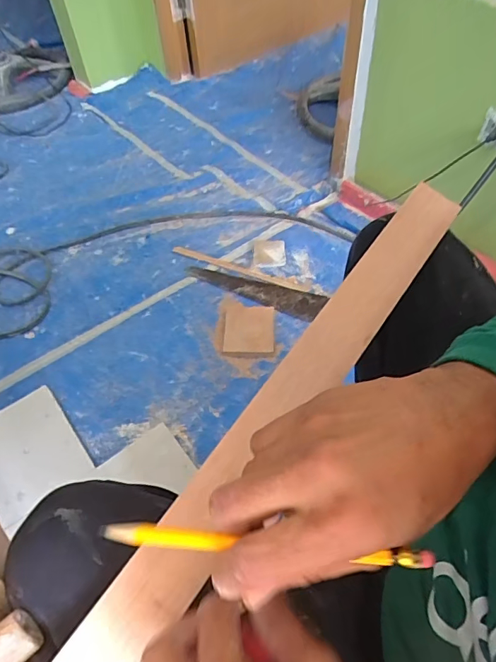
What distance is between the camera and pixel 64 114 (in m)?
1.549

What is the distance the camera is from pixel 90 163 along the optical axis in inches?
56.17

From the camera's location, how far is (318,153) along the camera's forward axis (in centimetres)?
139.7

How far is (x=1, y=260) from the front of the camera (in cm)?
116.9

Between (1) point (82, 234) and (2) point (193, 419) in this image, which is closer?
(2) point (193, 419)

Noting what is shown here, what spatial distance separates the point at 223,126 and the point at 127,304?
733 mm

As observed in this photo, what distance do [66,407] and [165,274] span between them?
39.7 cm

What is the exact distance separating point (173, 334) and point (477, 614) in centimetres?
82.5

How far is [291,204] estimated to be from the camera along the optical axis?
1.247 m

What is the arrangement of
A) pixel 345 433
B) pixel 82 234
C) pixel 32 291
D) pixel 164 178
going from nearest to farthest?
pixel 345 433 → pixel 32 291 → pixel 82 234 → pixel 164 178

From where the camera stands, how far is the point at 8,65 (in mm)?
1624

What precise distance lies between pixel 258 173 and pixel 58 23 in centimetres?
115.3

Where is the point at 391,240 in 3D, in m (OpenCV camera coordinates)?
(0.146, -0.093, 0.472)

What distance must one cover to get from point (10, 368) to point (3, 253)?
14.06 inches

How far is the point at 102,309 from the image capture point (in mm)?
1084

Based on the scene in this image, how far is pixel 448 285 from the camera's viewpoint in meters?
0.487

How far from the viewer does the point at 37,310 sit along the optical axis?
3.518 feet

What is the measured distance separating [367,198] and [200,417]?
2.335 feet

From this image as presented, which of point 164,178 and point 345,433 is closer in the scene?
point 345,433

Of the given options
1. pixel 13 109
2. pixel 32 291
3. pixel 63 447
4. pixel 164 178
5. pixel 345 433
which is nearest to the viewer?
pixel 345 433

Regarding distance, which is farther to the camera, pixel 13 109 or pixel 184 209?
pixel 13 109

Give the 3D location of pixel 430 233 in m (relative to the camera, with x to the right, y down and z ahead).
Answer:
(0.190, -0.102, 0.479)

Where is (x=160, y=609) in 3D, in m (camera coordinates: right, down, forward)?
(-0.062, 0.196, 0.325)
